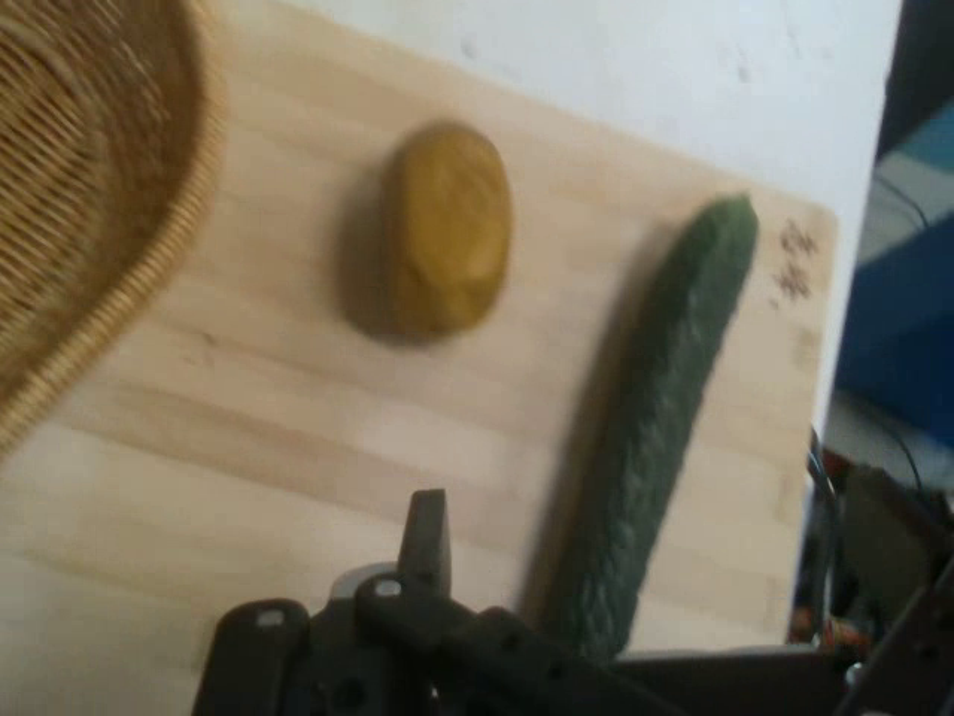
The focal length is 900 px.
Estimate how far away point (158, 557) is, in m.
0.325
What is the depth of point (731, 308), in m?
0.380
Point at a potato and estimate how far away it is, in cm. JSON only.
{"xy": [443, 227], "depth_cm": 33.4}
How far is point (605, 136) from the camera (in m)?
0.421
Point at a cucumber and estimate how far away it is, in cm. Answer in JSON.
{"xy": [649, 434], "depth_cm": 35.0}
